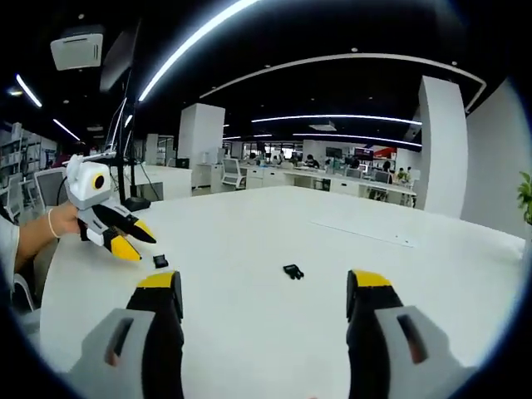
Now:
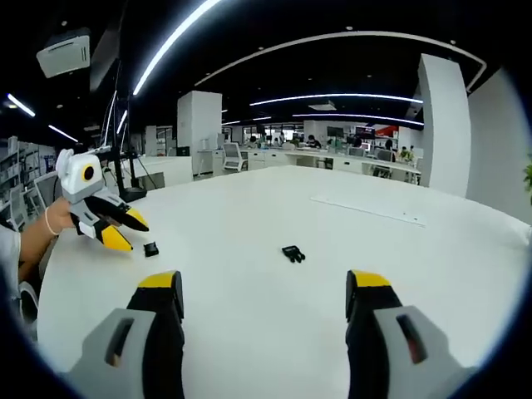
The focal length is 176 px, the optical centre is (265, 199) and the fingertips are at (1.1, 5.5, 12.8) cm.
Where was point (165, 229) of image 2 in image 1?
[171, 242]
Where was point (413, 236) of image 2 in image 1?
[407, 256]
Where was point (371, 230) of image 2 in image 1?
[364, 252]
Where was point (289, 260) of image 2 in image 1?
[290, 277]
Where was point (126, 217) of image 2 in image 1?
[134, 228]
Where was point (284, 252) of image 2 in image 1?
[285, 270]
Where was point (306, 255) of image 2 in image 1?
[304, 273]
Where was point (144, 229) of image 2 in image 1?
[151, 240]
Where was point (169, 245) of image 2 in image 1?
[175, 256]
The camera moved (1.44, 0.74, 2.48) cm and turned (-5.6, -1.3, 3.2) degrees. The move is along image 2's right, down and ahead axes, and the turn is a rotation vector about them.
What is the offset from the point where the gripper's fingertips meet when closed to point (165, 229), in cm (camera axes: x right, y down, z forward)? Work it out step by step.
In image 1: (171, 242)
Lens distortion: too large to triangulate
Depth by eye ≈ 26.0 cm
Right of the camera ≈ -17.0 cm
Down from the camera ≈ 5.2 cm
From the fingertips = (right, down, depth) - fingertips = (-17.0, 5.2, 26.0) - (1.1, 5.5, 12.8) = (-18.1, -0.3, 13.2) cm
Between the fingers? no
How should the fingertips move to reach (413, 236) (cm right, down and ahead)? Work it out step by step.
In image 1: (407, 256)
Lens distortion: too large to triangulate
Depth by eye ≈ 22.3 cm
Right of the camera ≈ 26.2 cm
Down from the camera ≈ 6.6 cm
From the fingertips = (right, down, depth) - fingertips = (26.2, 6.6, 22.3) - (1.1, 5.5, 12.8) = (25.1, 1.1, 9.5) cm
Between the fingers? no
